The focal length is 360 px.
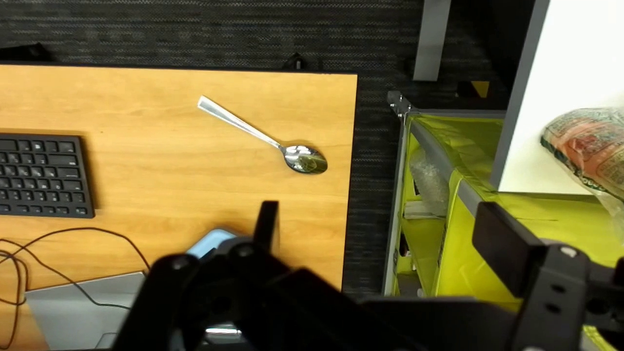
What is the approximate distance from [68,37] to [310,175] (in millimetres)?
1092

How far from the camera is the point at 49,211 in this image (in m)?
0.543

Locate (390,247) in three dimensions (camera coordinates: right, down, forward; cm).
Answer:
(25.4, 23.3, 116.1)

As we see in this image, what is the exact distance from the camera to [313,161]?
508 mm

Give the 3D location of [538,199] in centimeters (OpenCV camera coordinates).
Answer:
(32.5, 3.4, 51.3)

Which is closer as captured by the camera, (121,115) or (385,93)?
(121,115)

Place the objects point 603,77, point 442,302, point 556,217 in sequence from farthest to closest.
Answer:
point 556,217, point 603,77, point 442,302

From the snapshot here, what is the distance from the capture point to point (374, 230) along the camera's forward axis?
4.698ft

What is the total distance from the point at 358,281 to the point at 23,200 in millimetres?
1272

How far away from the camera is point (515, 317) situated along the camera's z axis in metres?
0.081

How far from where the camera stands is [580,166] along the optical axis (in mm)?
374

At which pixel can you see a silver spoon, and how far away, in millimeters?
(305, 159), 507 millimeters

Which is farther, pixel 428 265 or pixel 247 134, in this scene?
pixel 428 265

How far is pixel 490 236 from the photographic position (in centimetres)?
14.6

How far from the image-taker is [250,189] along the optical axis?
1.749ft

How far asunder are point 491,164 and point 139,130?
56.9cm

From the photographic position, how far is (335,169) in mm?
516

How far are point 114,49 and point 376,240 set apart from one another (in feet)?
3.818
